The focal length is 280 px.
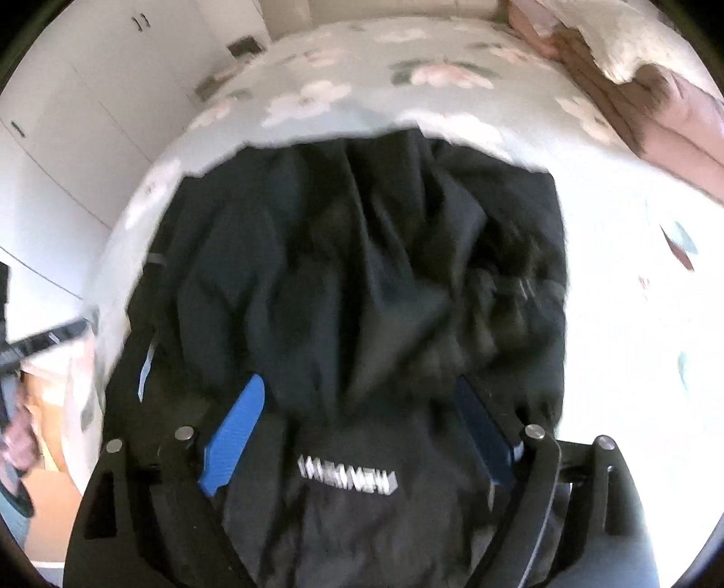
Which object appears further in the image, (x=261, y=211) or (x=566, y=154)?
(x=566, y=154)

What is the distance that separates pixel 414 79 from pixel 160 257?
1.867ft

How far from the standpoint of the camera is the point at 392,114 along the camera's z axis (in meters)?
0.385

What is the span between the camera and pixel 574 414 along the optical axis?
0.180 meters

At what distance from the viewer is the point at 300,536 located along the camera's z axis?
16.8 centimetres

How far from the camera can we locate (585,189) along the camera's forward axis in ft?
0.887

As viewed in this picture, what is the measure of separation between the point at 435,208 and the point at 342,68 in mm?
644

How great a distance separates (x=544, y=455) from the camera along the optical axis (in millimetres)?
60

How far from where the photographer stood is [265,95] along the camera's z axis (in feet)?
1.770

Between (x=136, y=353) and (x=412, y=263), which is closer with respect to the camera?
(x=412, y=263)

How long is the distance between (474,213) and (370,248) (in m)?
0.080

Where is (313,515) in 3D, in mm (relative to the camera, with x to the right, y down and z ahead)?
(-40, 177, 176)

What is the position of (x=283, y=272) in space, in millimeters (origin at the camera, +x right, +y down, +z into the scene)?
(-54, -20, 187)

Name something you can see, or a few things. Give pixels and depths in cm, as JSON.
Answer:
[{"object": "bed", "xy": [362, 77], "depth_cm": 47.8}]

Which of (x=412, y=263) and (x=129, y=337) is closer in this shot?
(x=412, y=263)

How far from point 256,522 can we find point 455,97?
670 mm

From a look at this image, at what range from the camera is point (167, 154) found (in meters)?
0.537

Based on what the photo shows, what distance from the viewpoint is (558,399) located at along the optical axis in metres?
0.153
